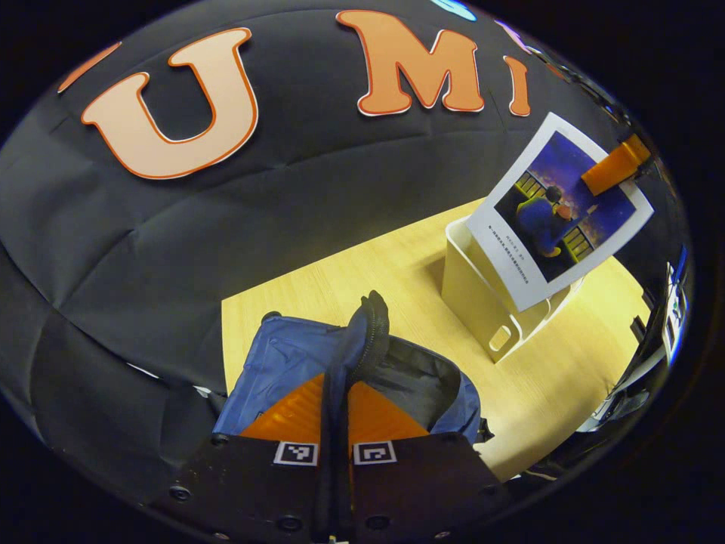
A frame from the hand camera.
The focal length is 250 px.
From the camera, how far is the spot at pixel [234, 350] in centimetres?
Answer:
The depth is 48.8 centimetres.
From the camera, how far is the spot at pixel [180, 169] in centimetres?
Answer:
The depth is 30.0 centimetres.
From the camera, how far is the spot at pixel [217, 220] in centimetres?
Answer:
The depth is 41.7 centimetres.
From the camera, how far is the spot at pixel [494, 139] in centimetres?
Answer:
The depth is 54.1 centimetres.
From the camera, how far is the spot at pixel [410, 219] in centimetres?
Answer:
The depth is 68.1 centimetres.
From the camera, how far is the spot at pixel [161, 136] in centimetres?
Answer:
The depth is 22.9 centimetres.
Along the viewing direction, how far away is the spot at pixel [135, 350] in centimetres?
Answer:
Approximately 37.2 centimetres.
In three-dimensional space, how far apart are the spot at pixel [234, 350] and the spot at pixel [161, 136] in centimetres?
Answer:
Close to 54.5 centimetres.
